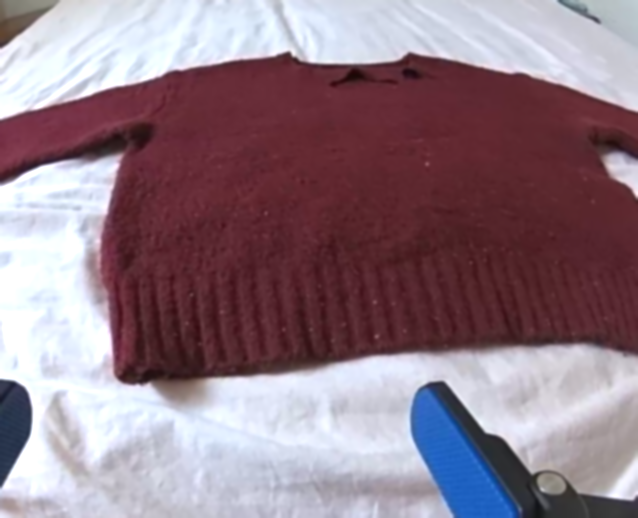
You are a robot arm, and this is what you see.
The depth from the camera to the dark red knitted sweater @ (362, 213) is 32.4 cm.
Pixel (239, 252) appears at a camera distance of 29.3 cm.
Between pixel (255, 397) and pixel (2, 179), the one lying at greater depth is pixel (2, 179).
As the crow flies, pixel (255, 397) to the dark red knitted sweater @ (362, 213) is 15.4 cm.
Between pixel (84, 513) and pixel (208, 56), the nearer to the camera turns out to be pixel (84, 513).
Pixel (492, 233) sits 32.2 cm from the camera.
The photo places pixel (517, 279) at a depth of 29.9 cm.
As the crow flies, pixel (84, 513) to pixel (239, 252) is 18.5 cm.
